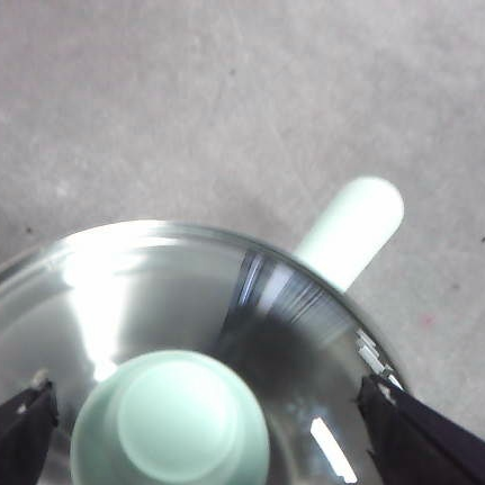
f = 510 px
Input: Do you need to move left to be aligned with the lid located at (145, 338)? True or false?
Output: true
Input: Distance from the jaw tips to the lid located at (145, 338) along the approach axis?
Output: 7 centimetres
